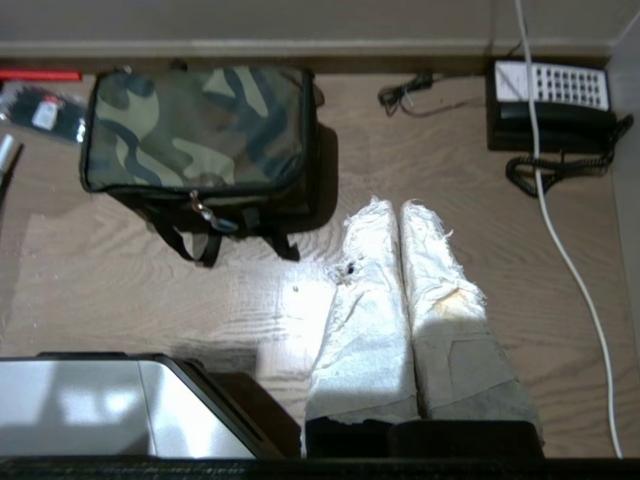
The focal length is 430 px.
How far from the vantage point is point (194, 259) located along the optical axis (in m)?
0.726

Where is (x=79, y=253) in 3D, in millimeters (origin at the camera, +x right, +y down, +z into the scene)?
(-425, 24, 793)

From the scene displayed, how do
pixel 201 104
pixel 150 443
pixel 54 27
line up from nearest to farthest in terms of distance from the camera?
pixel 150 443
pixel 201 104
pixel 54 27

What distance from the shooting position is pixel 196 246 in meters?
0.762

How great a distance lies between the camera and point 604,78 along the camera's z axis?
736 millimetres

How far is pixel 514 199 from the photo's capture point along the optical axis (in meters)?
0.728

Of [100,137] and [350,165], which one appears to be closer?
[100,137]

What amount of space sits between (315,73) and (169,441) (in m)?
0.666

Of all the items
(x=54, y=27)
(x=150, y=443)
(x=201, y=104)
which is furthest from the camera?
(x=54, y=27)

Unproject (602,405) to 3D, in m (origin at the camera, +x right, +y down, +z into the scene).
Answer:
(0.444, 0.262, 0.631)

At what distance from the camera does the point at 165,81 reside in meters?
0.648

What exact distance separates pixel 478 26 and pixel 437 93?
0.137 meters

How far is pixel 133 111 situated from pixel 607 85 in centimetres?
80.3

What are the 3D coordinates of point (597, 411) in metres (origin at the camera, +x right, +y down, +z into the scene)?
(0.434, 0.270, 0.630)

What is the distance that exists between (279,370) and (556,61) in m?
0.730

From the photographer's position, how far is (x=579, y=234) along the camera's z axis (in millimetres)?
698

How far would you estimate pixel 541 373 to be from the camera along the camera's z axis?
65.3 cm

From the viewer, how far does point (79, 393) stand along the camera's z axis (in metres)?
0.459

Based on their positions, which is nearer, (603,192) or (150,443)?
(150,443)

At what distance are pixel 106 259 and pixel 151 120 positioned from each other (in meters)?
0.286

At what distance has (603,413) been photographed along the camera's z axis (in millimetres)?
629

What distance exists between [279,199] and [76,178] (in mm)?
450
